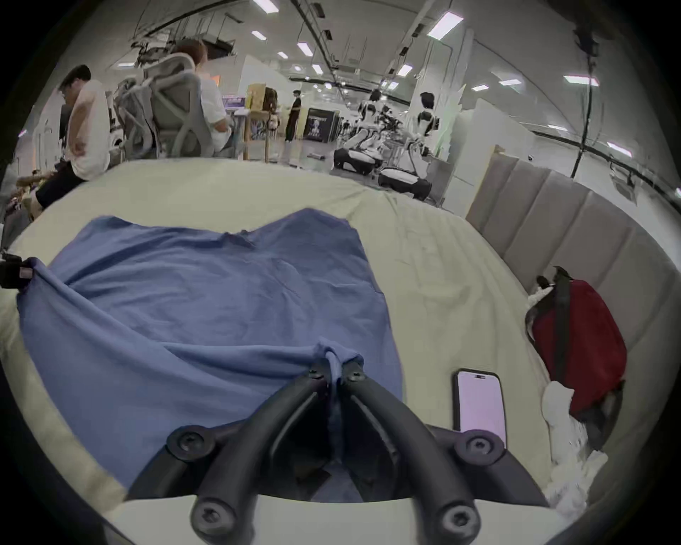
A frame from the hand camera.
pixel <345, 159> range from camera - 2.990 metres
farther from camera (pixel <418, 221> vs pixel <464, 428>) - Pixel <418, 221>
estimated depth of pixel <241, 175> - 0.551 metres
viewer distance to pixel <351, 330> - 0.192 metres
